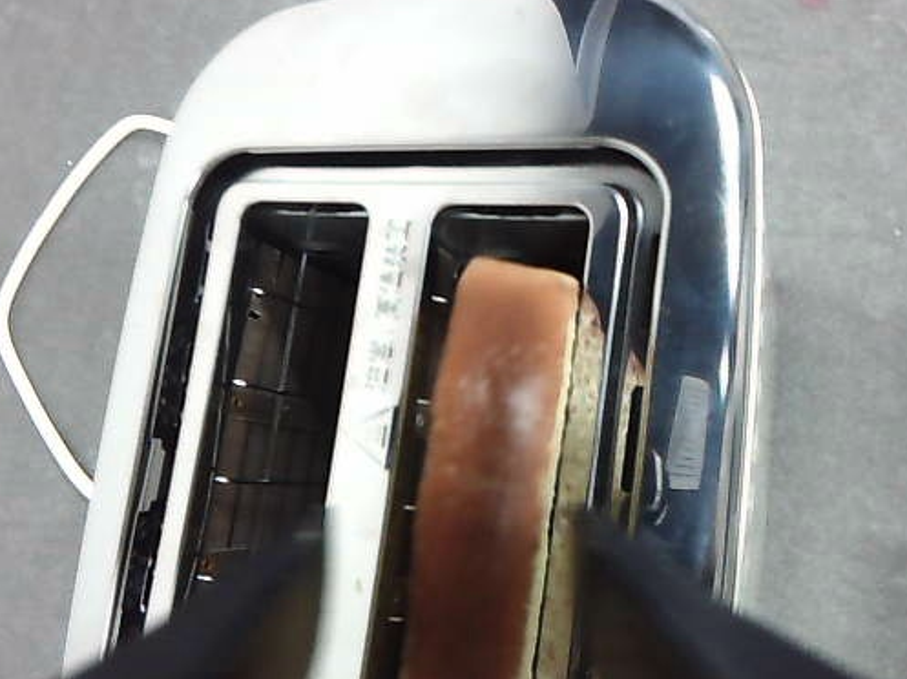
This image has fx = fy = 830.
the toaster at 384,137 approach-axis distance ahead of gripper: 0.097 meters.
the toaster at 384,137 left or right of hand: Left.
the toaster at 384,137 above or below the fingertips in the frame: Above.
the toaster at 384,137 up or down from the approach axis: Up.
